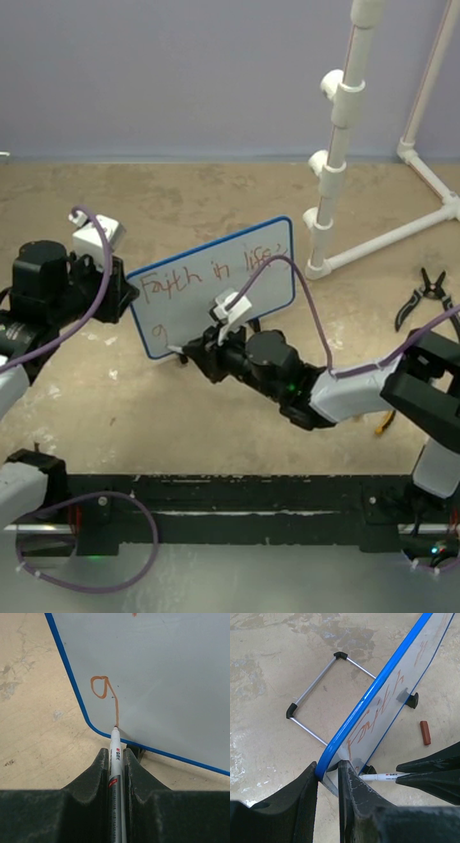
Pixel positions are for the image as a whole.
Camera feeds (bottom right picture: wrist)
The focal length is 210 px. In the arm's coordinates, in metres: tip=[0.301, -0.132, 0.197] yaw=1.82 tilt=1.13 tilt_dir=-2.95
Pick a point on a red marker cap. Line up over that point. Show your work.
Red marker cap: at (425, 732)
Where the gripper would land: (331, 763)
Gap right in the image: about 0.178 m
Gap up in the image: about 0.076 m
Image right, in the arm's axes = (cos(yaw), sin(yaw)) = (cos(1.82), sin(1.82)) = (-0.247, 0.969)
Image up, in the arm's axes = (-sin(yaw), cos(yaw)) = (-0.969, -0.247)
Move = gap right * image right + gap up * image up = 0.178 * (-0.247, 0.969) + 0.076 * (-0.969, -0.247) = (-0.118, 0.154) m
New position = tip + move = (0.301, -0.132) + (-0.118, 0.154) = (0.183, 0.022) m
Distance to move = sqrt((-0.118)^2 + 0.154^2) = 0.194 m
Lined up before the move (within 0.02 m)? 0.194 >= 0.02, so no
